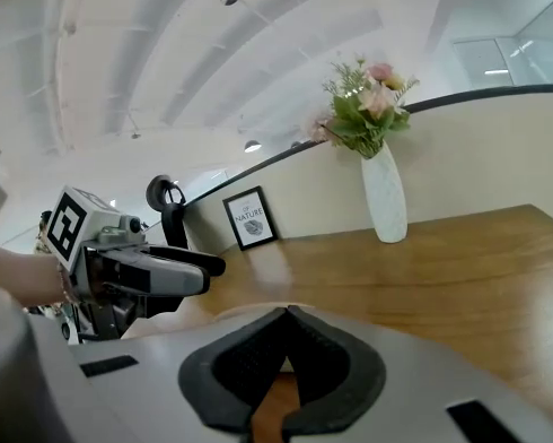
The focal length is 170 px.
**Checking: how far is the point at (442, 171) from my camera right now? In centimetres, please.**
27.5 centimetres

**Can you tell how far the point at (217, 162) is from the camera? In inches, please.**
204.7 inches

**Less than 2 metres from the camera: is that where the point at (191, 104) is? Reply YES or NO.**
NO

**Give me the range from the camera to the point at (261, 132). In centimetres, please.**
558.1 centimetres

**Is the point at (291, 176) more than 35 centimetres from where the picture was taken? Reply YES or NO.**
YES

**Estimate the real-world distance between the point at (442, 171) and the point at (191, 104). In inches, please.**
197.6 inches

